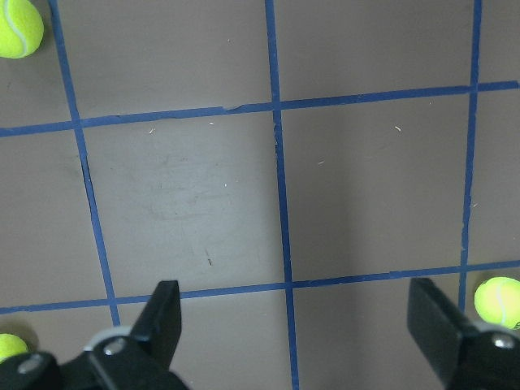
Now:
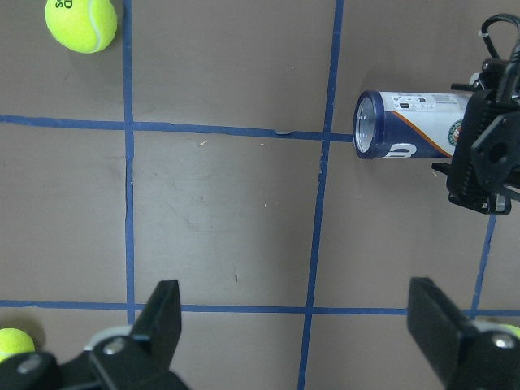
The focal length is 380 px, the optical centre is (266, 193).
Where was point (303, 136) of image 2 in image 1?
[252, 109]
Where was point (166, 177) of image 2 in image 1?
[122, 170]
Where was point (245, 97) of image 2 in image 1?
[186, 78]
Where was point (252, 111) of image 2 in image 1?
[195, 91]
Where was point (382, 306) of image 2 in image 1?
[364, 273]
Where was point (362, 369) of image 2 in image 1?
[354, 339]
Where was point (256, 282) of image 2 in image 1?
[230, 263]
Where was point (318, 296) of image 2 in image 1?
[295, 271]
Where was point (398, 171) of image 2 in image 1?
[358, 132]
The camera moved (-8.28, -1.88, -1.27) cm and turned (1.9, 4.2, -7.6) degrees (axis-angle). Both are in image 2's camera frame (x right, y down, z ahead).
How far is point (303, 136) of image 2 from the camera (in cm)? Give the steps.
In image 1: (252, 109)
Lens distortion: small
Without the rotation = (252, 109) rotated by (-1.9, -4.2, 7.6) degrees = (235, 119)
Disparity in x = 235 - 303 = -68 px
Pixels from centre = 235 - 266 = -31 px
Depth = (focal length · move right - pixels from centre · move ahead) / disparity = (380 · (-8.28) - (-31) · (-1.27)) / (-68) = (-3146.4 - 39.37) / (-68) = -3185.77 / (-68) = 46.8 cm
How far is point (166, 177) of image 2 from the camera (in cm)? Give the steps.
In image 1: (122, 170)
Lens distortion: small
Without the rotation = (122, 170) rotated by (-1.9, -4.2, 7.6) degrees = (93, 161)
Disparity in x = 93 - 166 = -73 px
Pixels from centre = 93 - 266 = -173 px
Depth = (focal length · move right - pixels from centre · move ahead) / disparity = (380 · (-8.28) - (-173) · (-1.27)) / (-73) = (-3146.4 - 219.71) / (-73) = -3366.11 / (-73) = 46.1 cm
